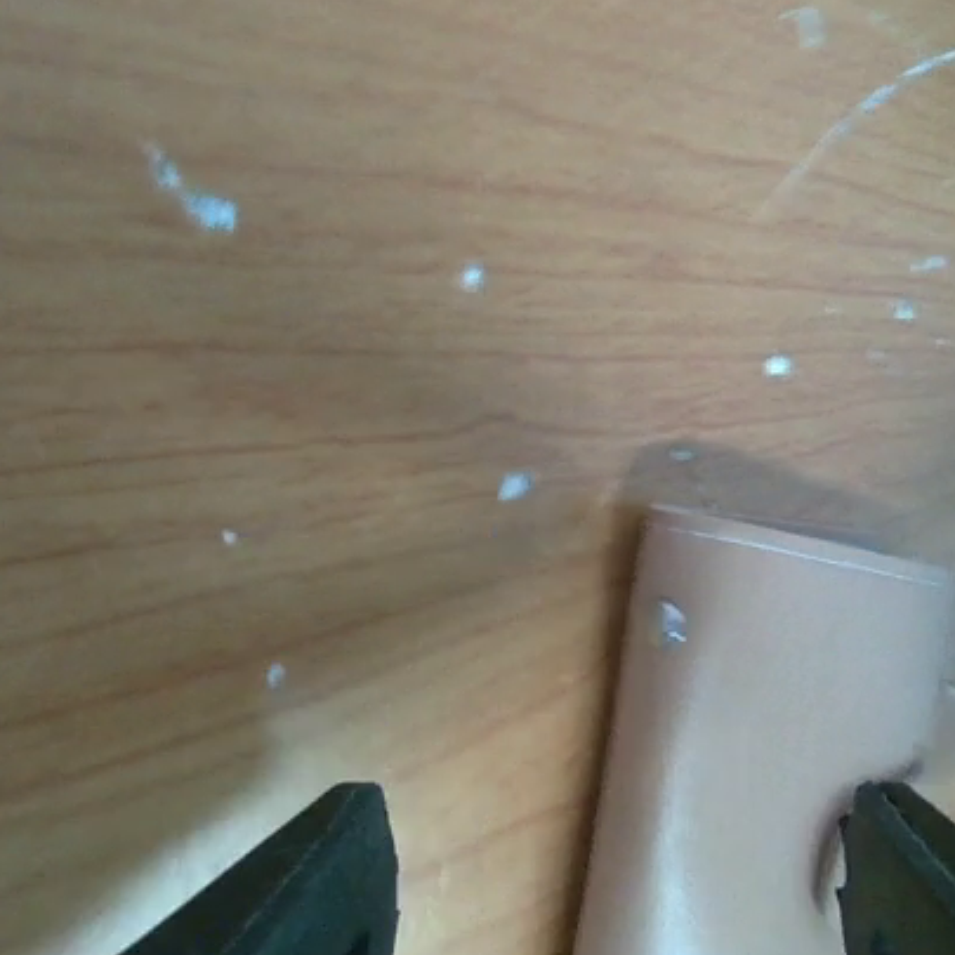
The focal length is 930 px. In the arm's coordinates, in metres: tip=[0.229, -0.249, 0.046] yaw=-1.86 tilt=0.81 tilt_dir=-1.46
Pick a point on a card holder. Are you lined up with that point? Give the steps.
Card holder: pixel (765, 760)
Spot straight below the gripper: (434, 745)
Error right in the picture ≈ 0.046 m
Error up in the picture ≈ -0.010 m
Picture right, in the arm's axes = (cos(yaw), sin(yaw)) = (cos(-1.86), sin(-1.86)) = (-0.285, -0.958)
Picture up, in the arm's axes = (-sin(yaw), cos(yaw)) = (0.958, -0.285)
Move = error right × picture right + error up × picture up = 0.046 × (-0.285, -0.958) + (-0.010) × (0.958, -0.285) = (-0.023, -0.041) m
New position = tip + move = (0.229, -0.249) + (-0.023, -0.041) = (0.206, -0.290) m
Length of the move = √((-0.023)² + (-0.041)²) = 0.047 m
Lined up (within 0.02 m)? 0.047 ≥ 0.02, so no
